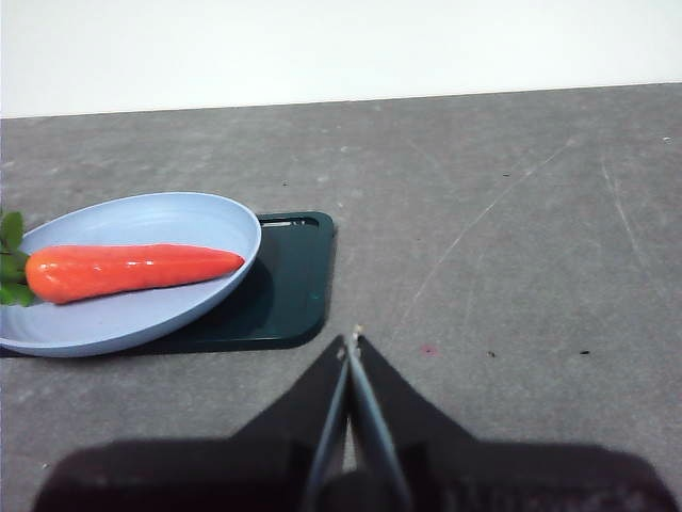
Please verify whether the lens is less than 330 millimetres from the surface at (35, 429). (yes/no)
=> yes
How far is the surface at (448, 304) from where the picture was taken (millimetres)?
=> 323 millimetres
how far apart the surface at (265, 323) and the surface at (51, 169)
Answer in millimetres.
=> 432 millimetres
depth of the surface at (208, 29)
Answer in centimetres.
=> 69.0 centimetres
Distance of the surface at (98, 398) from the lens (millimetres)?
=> 278 millimetres
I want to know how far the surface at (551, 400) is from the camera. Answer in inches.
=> 10.0 inches
